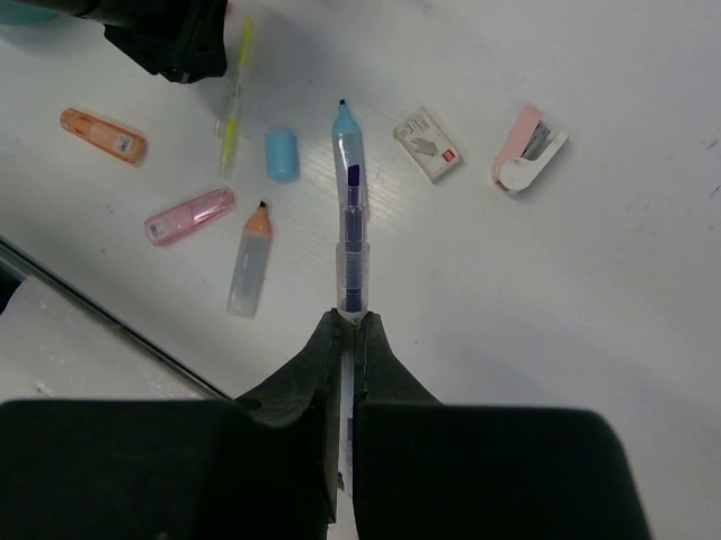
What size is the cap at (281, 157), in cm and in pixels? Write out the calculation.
True size ≈ 4.2 cm
Edges: (280, 129), (283, 178)
Size in the image = √((283 - 280)² + (178 - 129)²) = 49 px
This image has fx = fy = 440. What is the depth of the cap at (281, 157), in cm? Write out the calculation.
Distance from the camera = focal length × true size / size in the image = 440 × 4.2 / 49 = 37.7 cm
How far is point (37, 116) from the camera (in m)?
0.419
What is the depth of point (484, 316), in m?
0.371
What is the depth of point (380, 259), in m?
0.382
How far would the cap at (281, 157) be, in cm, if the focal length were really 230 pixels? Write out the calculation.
Distance from the camera = focal length × true size / size in the image = 230 × 4.2 / 49 = 19.7 cm
